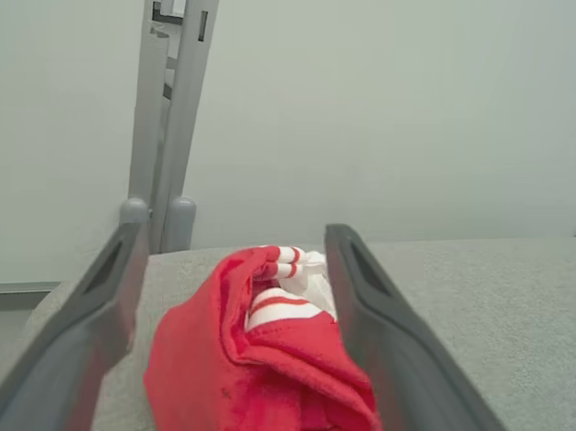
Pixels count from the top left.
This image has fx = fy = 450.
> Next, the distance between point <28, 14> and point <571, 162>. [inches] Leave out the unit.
37
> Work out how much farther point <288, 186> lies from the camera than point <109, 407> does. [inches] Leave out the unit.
18
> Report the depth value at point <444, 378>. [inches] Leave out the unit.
3
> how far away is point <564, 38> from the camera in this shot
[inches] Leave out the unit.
29
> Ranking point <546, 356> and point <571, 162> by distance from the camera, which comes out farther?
point <571, 162>
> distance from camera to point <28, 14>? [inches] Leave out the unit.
17
